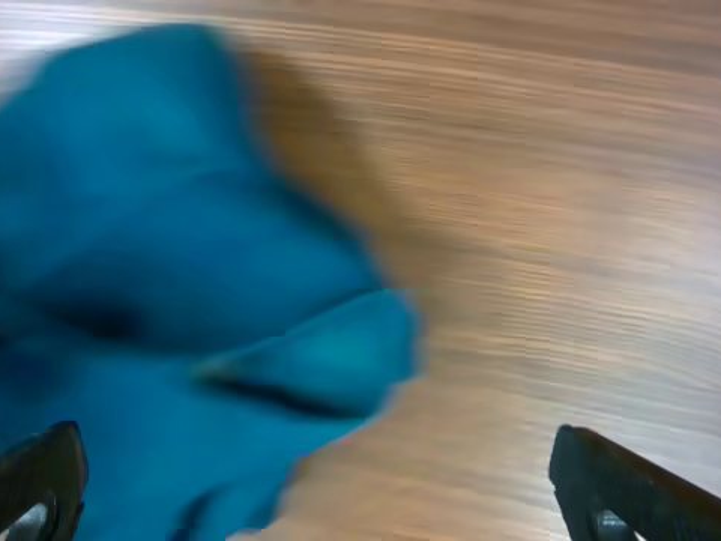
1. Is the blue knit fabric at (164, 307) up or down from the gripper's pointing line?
Go down.
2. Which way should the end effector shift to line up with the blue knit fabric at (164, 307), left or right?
Hmm, left.
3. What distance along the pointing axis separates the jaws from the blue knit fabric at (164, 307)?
Still 164 millimeters.
